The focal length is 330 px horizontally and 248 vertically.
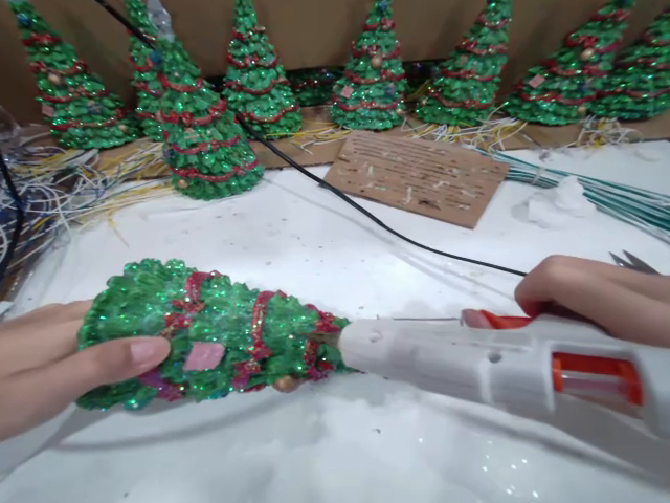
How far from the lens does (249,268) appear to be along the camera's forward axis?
0.272 metres

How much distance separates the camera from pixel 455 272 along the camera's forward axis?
0.273 m

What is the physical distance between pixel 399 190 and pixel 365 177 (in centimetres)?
4.2

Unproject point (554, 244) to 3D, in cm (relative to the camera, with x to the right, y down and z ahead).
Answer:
(19.3, -1.0, 30.3)

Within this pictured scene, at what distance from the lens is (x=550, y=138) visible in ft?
1.366

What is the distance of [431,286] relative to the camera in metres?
0.262

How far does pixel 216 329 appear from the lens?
0.506ft

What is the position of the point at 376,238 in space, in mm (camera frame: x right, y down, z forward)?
(37, -17, 299)

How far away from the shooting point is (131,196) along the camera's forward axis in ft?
1.064

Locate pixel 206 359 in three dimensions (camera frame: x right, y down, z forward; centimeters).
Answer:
(-5.8, 6.4, 14.6)

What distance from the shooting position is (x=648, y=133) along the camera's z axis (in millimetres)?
433

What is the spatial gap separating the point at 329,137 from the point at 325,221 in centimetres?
17.5

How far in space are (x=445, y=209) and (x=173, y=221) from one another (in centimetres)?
26.4

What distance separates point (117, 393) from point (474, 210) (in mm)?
319

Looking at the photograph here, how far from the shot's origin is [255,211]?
0.322 m

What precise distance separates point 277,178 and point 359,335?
0.282m

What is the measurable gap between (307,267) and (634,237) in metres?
0.286

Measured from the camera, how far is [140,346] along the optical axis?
128mm
